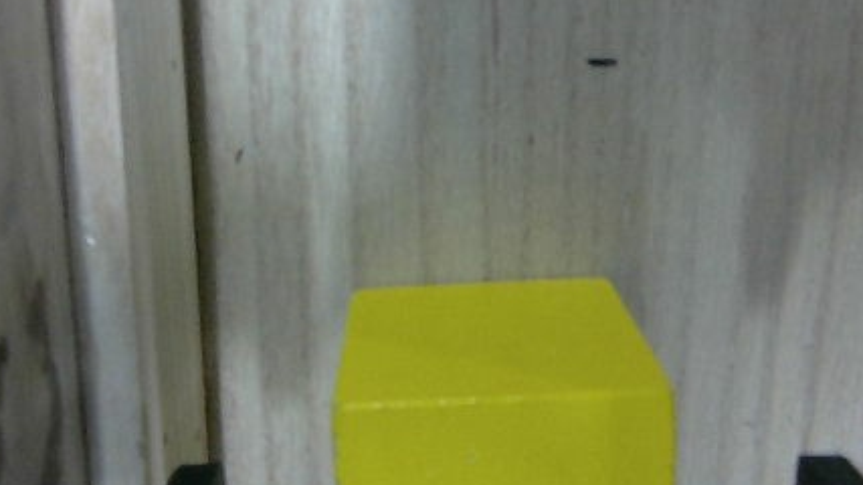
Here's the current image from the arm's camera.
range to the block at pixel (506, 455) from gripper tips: 29 millimetres
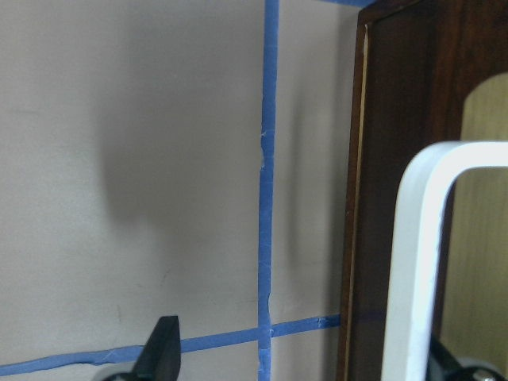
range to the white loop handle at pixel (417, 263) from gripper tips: 61 millimetres
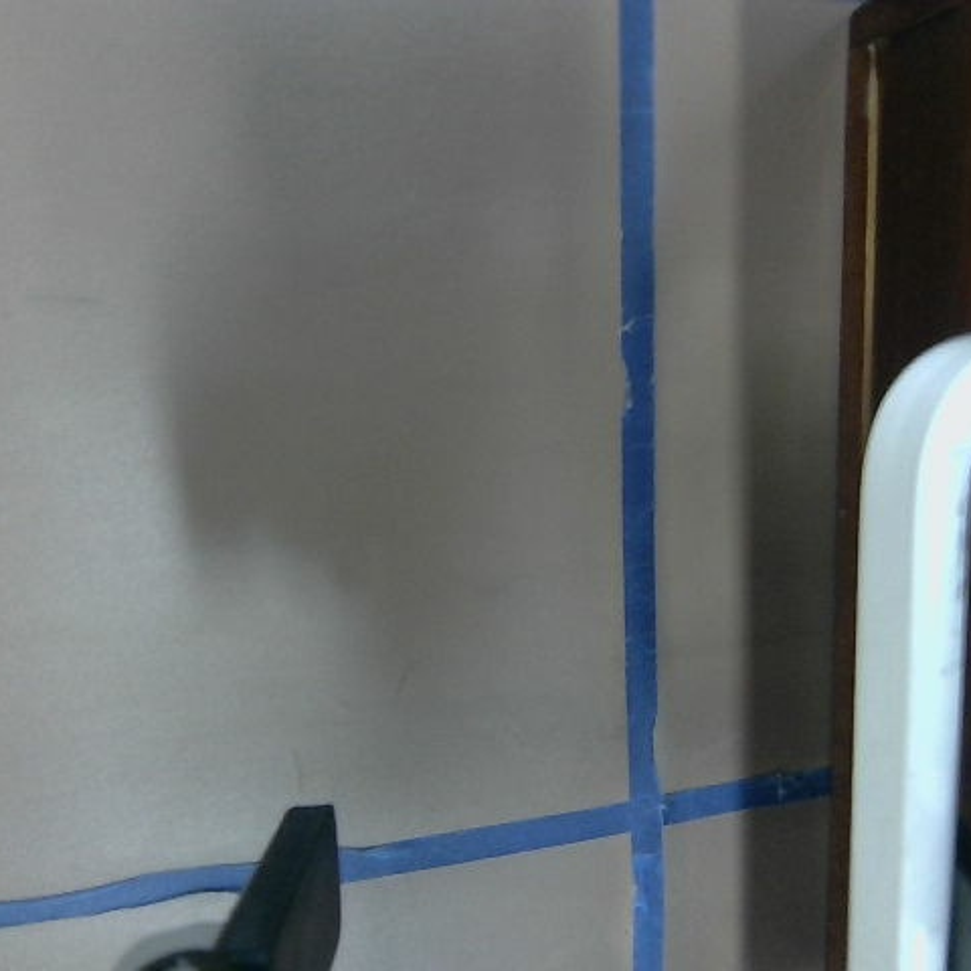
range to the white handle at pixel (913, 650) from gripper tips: 59 millimetres
